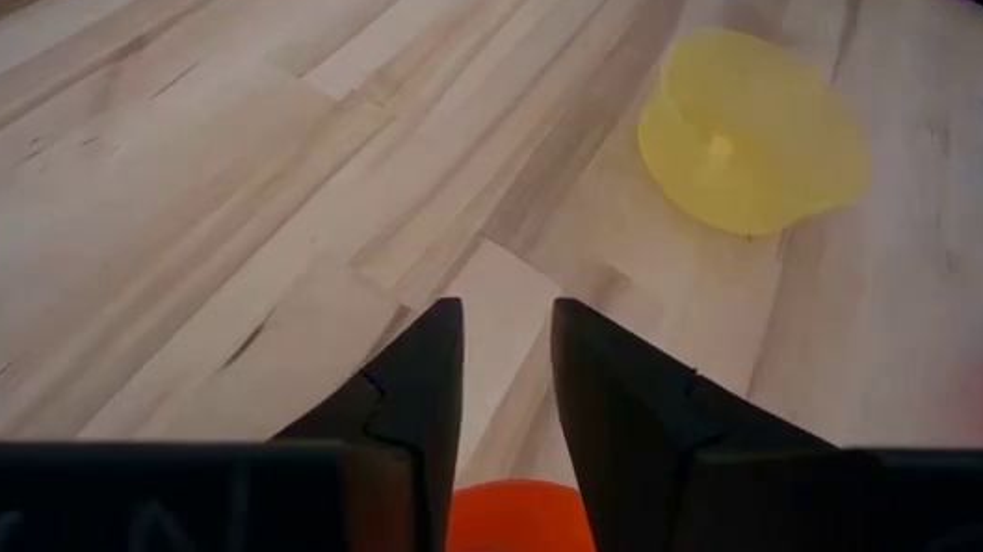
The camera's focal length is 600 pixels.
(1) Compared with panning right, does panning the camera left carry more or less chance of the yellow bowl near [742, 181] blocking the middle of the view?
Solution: less
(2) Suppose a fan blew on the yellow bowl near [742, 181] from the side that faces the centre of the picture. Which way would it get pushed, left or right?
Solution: right
